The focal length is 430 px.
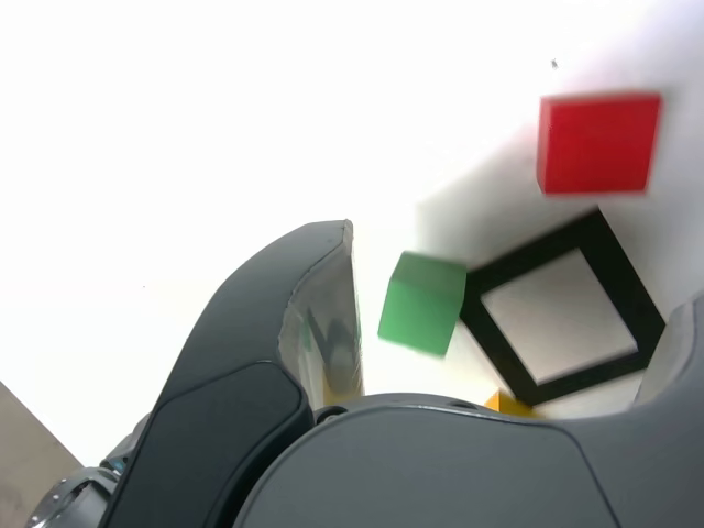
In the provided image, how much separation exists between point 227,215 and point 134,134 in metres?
0.081

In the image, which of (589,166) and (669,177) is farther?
(669,177)

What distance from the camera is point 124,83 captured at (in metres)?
0.271

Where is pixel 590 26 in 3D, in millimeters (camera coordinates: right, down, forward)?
(109, -108, 193)

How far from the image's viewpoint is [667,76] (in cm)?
19.2

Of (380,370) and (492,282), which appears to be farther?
(380,370)

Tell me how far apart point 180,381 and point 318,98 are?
0.202 metres

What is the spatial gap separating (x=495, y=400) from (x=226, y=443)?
0.850 ft

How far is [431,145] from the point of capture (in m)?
0.234

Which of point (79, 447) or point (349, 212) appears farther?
point (79, 447)

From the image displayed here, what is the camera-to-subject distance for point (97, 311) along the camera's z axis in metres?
0.367

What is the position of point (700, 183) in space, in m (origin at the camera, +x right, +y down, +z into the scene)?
(0.170, -0.040, 0.206)

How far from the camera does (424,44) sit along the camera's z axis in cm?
21.4

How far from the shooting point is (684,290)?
0.228 metres

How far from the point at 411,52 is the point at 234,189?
0.449ft

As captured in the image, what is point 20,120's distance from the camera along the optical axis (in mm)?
306

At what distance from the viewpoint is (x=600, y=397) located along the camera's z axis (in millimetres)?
267
